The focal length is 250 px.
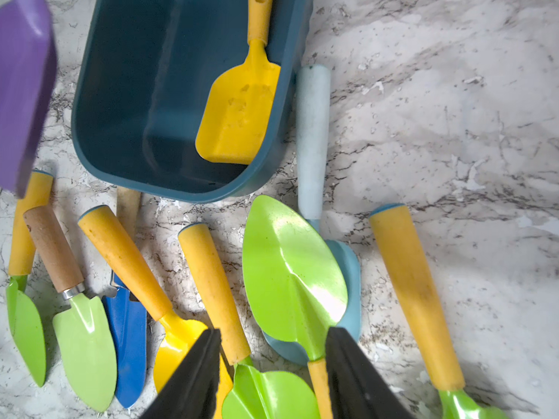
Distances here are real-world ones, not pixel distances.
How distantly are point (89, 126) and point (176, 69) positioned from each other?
0.095 meters

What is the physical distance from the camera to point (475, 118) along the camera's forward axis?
17.9cm

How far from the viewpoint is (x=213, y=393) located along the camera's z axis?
87 mm

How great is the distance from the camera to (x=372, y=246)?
189mm

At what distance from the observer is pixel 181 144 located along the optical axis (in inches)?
8.98

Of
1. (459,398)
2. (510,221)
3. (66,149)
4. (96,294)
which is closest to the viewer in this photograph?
(459,398)

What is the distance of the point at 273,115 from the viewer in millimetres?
146

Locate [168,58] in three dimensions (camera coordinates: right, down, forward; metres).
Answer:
(-0.110, -0.139, 0.238)

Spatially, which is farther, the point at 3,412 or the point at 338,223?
the point at 3,412

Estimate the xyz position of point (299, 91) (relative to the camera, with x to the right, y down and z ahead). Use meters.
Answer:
(0.013, -0.076, 0.172)

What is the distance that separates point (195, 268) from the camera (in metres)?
0.193

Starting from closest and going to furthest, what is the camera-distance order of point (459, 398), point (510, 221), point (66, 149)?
point (459, 398) < point (510, 221) < point (66, 149)

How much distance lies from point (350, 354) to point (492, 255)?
0.149 m

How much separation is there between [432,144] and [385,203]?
0.050 metres

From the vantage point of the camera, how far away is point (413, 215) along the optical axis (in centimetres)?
18.4

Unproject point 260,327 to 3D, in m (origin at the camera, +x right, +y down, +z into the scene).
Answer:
(-0.015, 0.082, 0.190)

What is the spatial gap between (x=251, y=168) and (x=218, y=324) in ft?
0.362

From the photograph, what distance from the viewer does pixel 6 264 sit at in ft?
0.920

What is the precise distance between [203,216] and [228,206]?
0.087ft

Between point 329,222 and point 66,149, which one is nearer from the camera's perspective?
point 329,222

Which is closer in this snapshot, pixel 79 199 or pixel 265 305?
pixel 265 305

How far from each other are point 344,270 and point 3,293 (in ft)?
1.261

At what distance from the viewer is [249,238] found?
0.188 m
